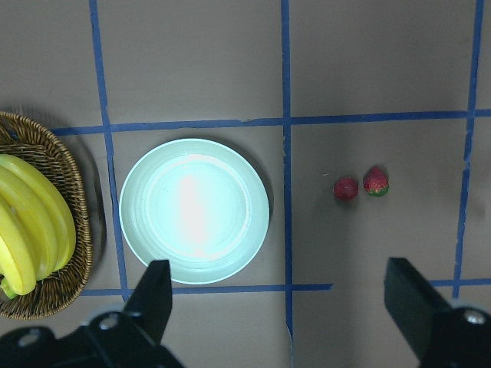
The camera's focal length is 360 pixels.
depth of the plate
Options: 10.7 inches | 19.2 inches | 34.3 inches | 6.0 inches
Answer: 19.2 inches
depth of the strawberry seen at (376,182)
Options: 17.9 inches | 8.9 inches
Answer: 17.9 inches
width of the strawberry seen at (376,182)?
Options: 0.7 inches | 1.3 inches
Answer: 1.3 inches
